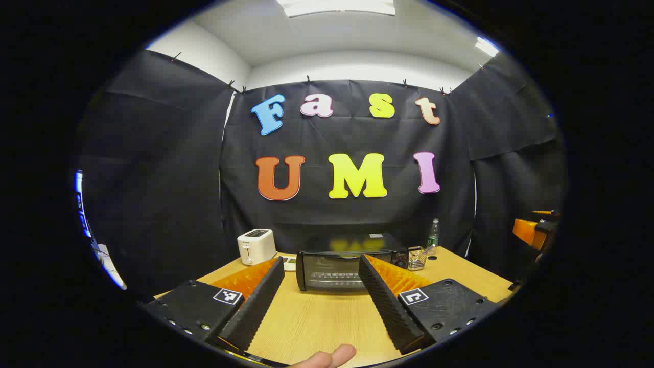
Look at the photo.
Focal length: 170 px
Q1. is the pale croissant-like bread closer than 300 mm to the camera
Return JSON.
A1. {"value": null}

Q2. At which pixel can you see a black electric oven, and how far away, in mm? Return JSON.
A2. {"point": [347, 269], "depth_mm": 408}

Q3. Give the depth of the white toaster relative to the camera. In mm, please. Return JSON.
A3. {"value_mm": 594}

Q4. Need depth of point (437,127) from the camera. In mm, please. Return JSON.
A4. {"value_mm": 843}

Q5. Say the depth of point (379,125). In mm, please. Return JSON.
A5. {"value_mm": 934}

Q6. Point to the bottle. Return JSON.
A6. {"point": [434, 234]}

